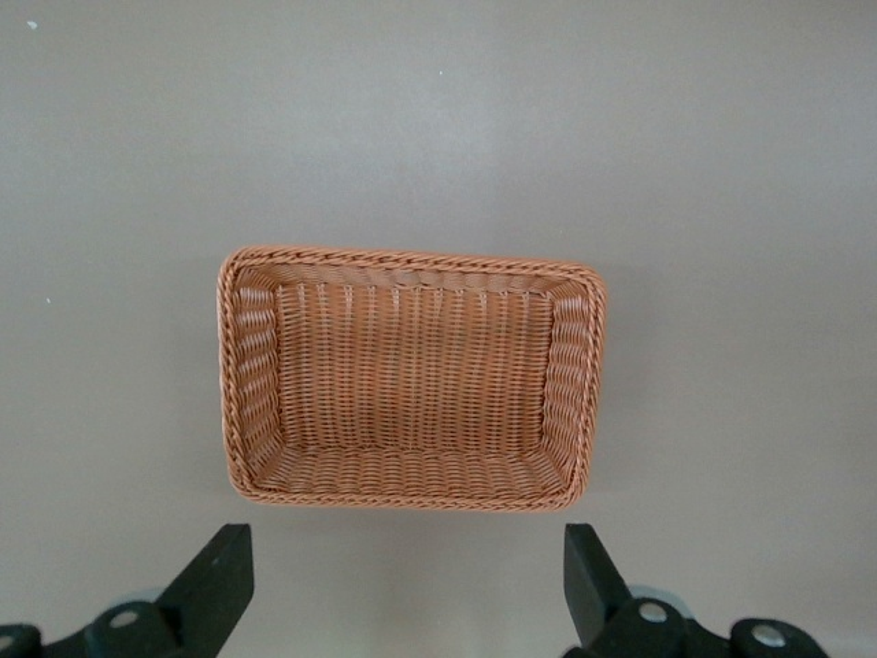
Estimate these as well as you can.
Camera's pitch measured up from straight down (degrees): 12°
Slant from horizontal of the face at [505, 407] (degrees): 1°
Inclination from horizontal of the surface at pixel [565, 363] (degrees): 66°
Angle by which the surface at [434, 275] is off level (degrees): 65°
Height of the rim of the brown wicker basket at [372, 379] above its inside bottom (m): 0.06 m
